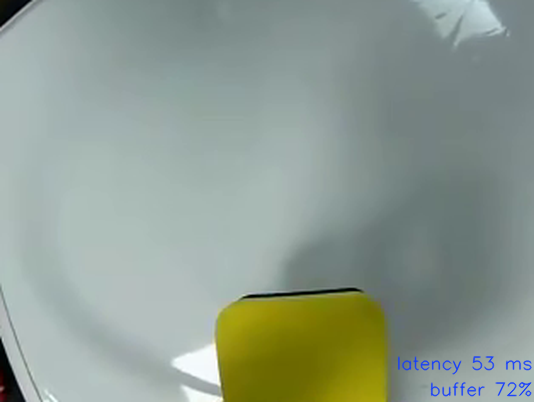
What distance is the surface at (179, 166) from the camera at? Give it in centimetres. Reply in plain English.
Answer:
That's 17.6 cm.
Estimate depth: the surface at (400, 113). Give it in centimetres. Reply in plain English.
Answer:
Its depth is about 16.4 cm.
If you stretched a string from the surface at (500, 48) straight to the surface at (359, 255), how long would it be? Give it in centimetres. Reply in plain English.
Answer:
They're about 14.7 cm apart.
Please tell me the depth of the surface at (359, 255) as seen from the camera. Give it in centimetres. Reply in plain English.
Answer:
Depth: 15.6 cm.
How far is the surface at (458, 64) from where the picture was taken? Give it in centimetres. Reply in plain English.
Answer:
I'd say 16.4 cm.
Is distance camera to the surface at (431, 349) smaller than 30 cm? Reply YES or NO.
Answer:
YES
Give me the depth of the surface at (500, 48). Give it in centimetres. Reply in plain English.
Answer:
Roughly 16.1 cm from the viewpoint.
